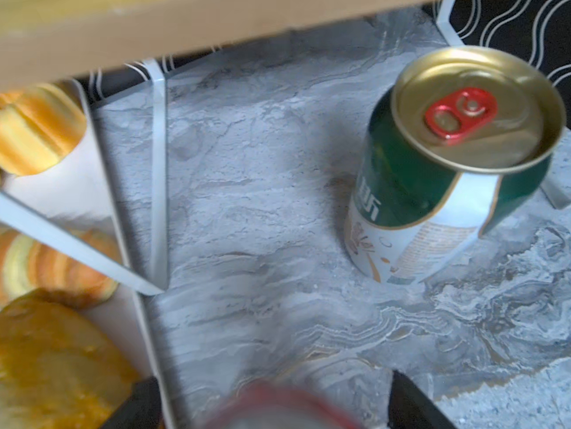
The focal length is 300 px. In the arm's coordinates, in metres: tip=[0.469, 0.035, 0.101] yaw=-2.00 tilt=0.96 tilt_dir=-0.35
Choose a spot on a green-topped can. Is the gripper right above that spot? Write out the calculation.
Green-topped can: at (468, 122)
Spot straight below the gripper: (289, 392)
Offset right in the picture ≈ 0.070 m
Offset up in the picture ≈ 0.075 m
Picture right, in the arm's axes = (cos(yaw), sin(yaw)) = (cos(-2.00), sin(-2.00)) = (-0.416, -0.909)
Picture up, in the arm's axes = (-sin(yaw), cos(yaw)) = (0.909, -0.416)
Move = offset right · picture right + offset up · picture up = 0.070 · (-0.416, -0.909) + 0.075 · (0.909, -0.416) = (0.039, -0.095) m
Goal = tip + move = (0.469, 0.035) + (0.039, -0.095) = (0.508, -0.060) m
Length of the move = √(0.039² + (-0.095)²) = 0.103 m
Lined up (within 0.02 m)? 0.103 ≥ 0.02, so no
